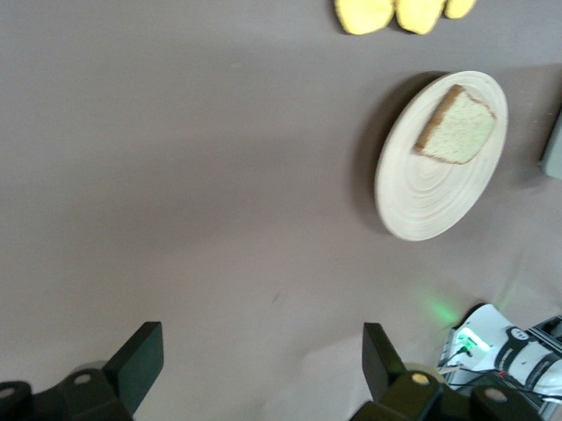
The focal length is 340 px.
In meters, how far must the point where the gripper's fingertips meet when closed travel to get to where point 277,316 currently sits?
0.47

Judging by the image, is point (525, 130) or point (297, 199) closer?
point (297, 199)

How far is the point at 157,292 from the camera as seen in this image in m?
0.48

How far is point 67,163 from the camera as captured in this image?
36.1 centimetres

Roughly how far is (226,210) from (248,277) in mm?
130

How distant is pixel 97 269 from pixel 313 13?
41.7cm

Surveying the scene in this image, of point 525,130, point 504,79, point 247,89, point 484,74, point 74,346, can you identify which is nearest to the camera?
point 247,89

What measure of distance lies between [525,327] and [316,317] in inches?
41.08

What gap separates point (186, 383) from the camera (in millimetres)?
581

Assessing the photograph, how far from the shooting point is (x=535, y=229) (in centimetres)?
94.7

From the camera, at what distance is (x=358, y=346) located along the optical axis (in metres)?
0.78

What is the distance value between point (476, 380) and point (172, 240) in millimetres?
1024

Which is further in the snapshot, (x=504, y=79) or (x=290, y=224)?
(x=504, y=79)

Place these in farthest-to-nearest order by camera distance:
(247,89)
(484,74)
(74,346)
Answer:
(484,74) → (74,346) → (247,89)

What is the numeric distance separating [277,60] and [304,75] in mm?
44

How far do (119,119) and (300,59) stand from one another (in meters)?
0.23

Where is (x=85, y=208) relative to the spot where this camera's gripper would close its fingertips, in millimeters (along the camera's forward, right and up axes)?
(224, -217, 69)

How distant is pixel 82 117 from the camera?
13.84 inches

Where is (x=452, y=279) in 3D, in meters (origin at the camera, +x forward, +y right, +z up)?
(0.851, 0.425, -0.164)

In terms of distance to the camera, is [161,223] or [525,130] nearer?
[161,223]

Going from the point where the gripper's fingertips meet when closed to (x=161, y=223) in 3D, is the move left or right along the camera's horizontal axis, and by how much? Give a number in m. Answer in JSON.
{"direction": "left", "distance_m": 0.148}

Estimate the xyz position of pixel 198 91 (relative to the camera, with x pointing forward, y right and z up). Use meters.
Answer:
(0.394, -0.099, 0.143)

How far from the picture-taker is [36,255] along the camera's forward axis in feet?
1.26

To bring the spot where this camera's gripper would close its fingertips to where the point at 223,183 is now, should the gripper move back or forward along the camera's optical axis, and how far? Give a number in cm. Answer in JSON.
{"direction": "forward", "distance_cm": 29.3}

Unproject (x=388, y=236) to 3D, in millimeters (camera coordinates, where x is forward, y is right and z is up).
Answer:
(663, 204, -43)

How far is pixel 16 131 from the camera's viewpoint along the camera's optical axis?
13.02 inches

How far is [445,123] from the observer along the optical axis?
21.56 inches
